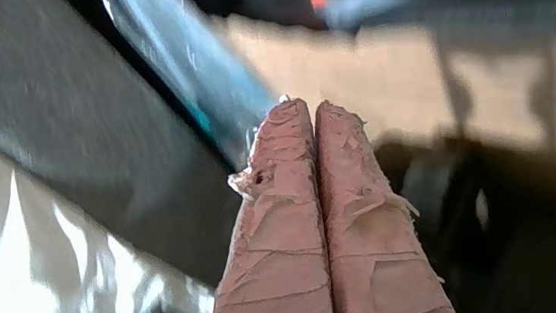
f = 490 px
(1) Which one is farther, camera-wise: the spot at pixel (x=28, y=224) or the spot at pixel (x=513, y=115)?
Solution: The spot at pixel (x=28, y=224).
(2) Quick one: how much further out is the spot at pixel (x=82, y=294) than the spot at pixel (x=407, y=111)?
Solution: 11.3 centimetres.
(3) Can you measure the spot at pixel (x=513, y=115) to the spot at pixel (x=2, y=224)?
Solution: 66.4 centimetres.
(4) The spot at pixel (x=2, y=224) is how far from the camera?
Solution: 66.2 centimetres.
